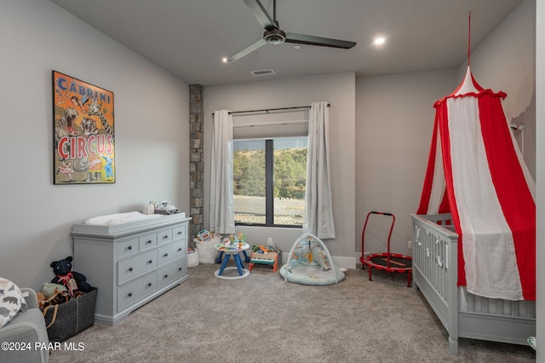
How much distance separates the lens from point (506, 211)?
2.12m

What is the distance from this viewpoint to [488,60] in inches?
124

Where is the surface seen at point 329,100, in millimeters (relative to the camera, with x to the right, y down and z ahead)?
(801, -1151, 4172)

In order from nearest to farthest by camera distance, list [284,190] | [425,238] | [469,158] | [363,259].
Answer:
1. [469,158]
2. [425,238]
3. [363,259]
4. [284,190]

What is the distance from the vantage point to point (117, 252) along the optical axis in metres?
2.55

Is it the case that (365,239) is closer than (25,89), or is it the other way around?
(25,89)

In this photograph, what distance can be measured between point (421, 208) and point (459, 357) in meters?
1.53

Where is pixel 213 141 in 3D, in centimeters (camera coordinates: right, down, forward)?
(-91, -62, 452)

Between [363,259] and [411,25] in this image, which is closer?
[411,25]

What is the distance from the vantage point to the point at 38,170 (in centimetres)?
243

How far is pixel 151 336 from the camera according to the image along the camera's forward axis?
2.32 metres

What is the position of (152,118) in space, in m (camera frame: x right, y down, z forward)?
(-1.54, -0.81, 3.79)

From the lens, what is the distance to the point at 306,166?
4.21 metres

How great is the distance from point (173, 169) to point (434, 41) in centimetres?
362

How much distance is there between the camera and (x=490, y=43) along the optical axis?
3104 mm

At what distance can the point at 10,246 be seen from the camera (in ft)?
7.34

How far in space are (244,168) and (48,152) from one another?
2593 mm

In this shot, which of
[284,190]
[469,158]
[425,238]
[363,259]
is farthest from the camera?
[284,190]

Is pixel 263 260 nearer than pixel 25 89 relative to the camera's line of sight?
No

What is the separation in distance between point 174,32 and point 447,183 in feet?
9.70

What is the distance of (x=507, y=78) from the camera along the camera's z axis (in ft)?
9.27

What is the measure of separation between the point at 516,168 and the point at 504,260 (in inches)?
28.4

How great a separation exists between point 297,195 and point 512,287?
2.81 m
